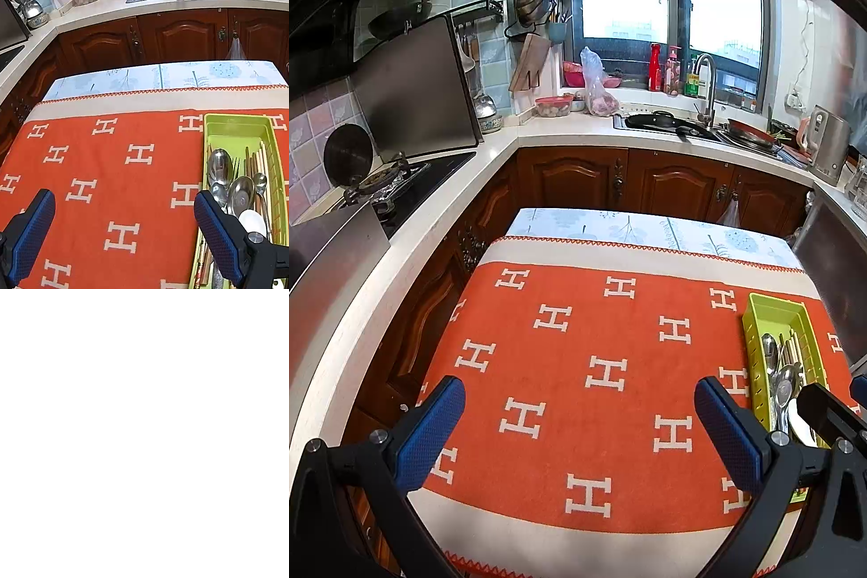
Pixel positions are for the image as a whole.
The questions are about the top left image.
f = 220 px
Query: Taking depth into account, what's the distance between the surface at [173, 67] and the spoons at [219, 166]?
Result: 35.7 cm.
Query: Which is closer to where the photo was taken from, the white spoon at [251, 220] or the spoons at [219, 166]?
Result: The white spoon.
Query: The surface at [82, 123]: how much farther than the surface at [142, 256]?
Result: 20.0 cm.
Query: Please report the distance between the lens and the surface at [207, 0].
Result: 67.8 cm.
Query: What distance is the surface at [167, 37] from the camera at?
Result: 82.4 cm.
Query: How far is the tray at [274, 164] from me, looking through this camera?
Result: 29.0 cm.
Query: Which of the surface at [250, 80] or the surface at [173, 67] is the shorter distance from the camera?
Result: The surface at [250, 80].
